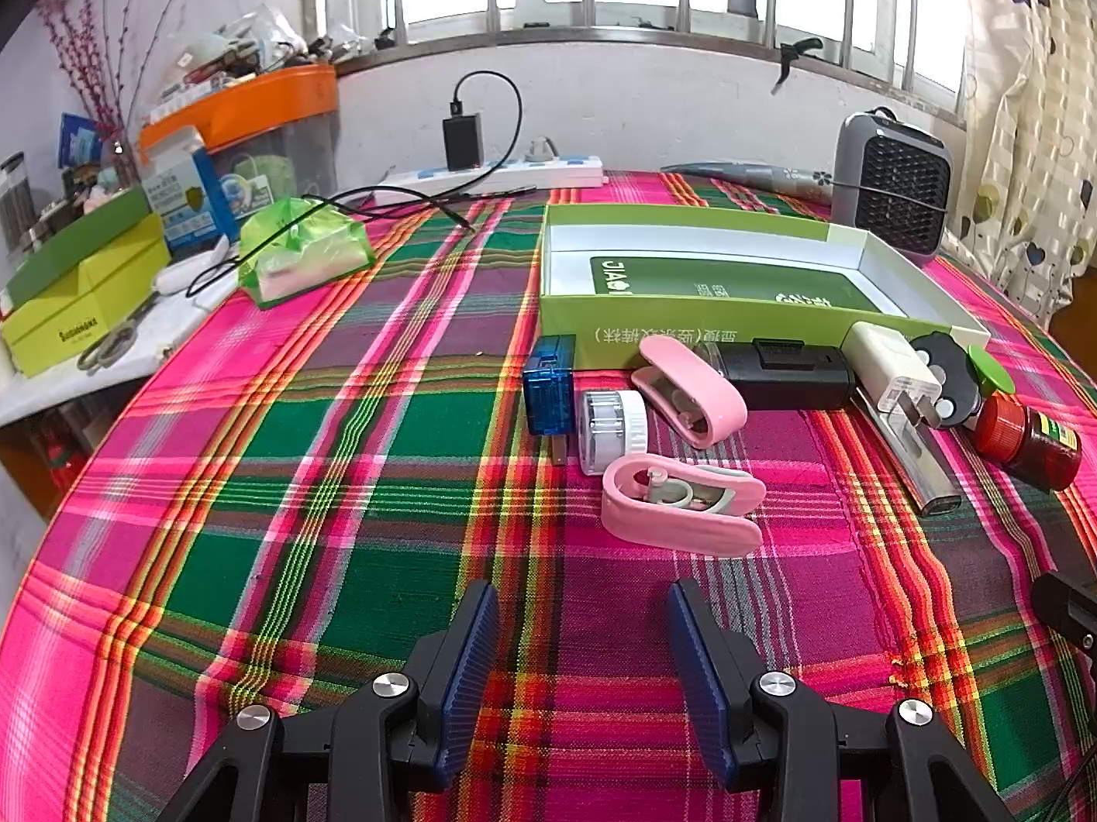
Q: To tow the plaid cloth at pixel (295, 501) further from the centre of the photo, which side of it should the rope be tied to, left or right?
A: left
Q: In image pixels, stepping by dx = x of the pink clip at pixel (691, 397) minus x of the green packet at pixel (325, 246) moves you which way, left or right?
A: right
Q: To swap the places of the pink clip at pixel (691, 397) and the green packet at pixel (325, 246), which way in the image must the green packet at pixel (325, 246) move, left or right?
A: right
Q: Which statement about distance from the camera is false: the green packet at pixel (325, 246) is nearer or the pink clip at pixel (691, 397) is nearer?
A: the green packet is nearer
